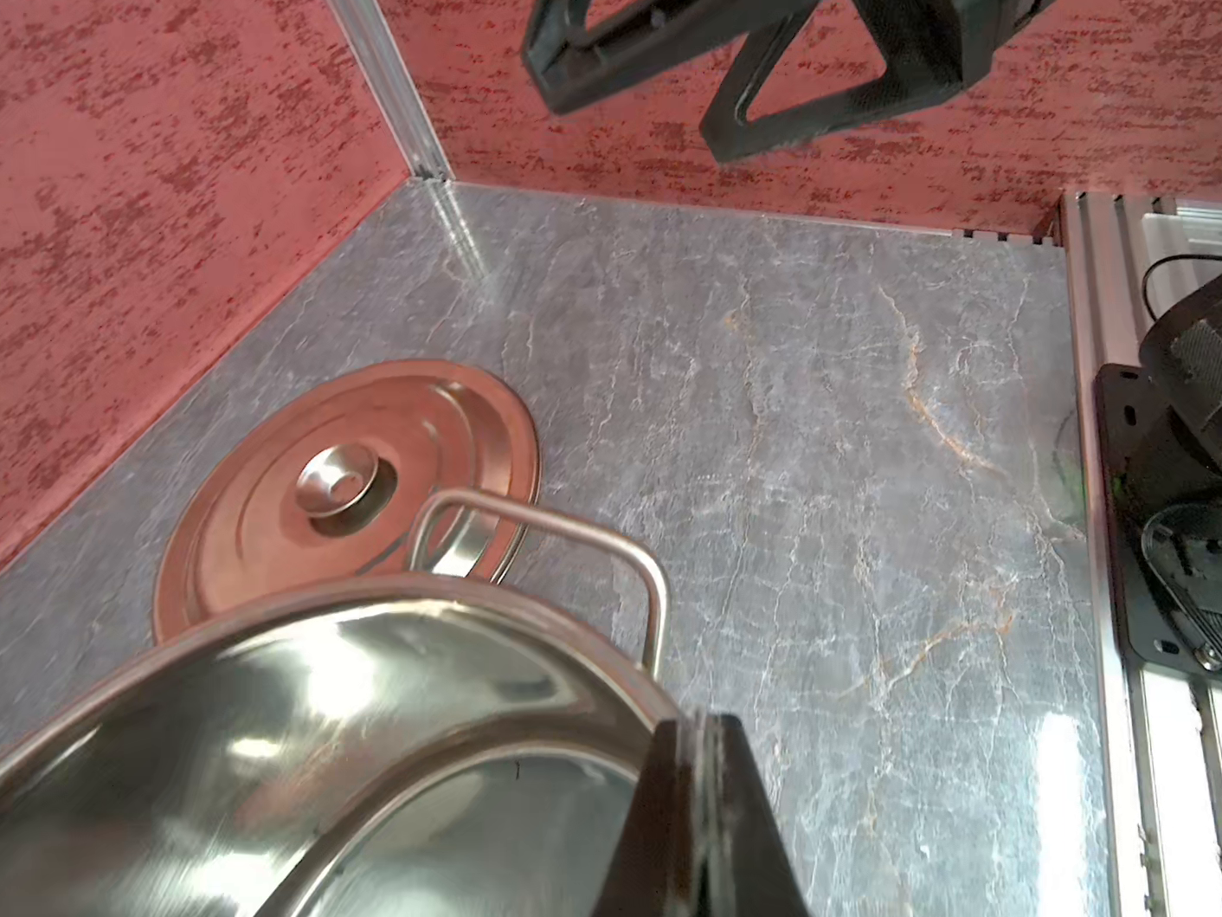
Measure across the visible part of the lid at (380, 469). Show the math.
True size ~ 26.3 cm
Opposite edges: (175, 531), (532, 424)
Size in pixels = sqrt((532 - 175)**2 + (531 - 424)**2) = 373 px
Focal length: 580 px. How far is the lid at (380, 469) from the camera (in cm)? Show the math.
Distance = focal length * true size / size in pixels = 580 * 26.3 / 373 = 40.9 cm
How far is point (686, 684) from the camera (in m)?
0.33
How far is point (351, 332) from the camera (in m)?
0.54
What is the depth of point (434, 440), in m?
0.43
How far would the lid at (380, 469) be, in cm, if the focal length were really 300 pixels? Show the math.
Distance = focal length * true size / size in pixels = 300 * 26.3 / 373 = 21.2 cm
